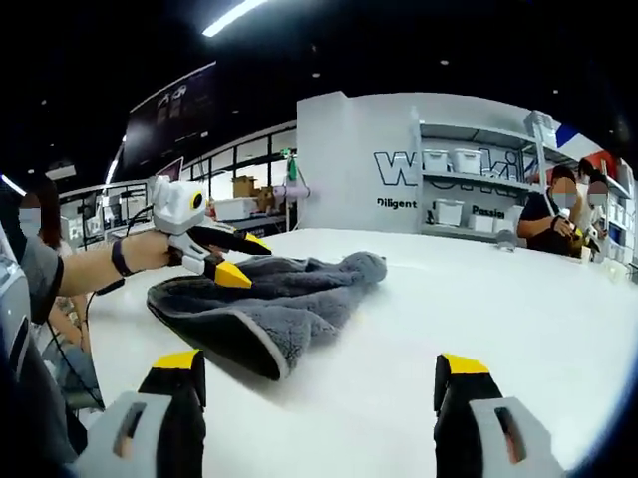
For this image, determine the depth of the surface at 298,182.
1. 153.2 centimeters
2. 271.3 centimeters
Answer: 2.
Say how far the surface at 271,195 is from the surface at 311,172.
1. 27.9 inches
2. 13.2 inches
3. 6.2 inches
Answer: 1.
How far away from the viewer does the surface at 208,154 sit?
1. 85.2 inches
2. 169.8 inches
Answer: 2.
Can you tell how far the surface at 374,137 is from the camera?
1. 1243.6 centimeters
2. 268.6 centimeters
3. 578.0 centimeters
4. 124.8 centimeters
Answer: 2.
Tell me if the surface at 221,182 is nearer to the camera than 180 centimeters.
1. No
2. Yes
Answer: 1.
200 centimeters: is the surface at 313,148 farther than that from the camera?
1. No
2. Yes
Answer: 2.
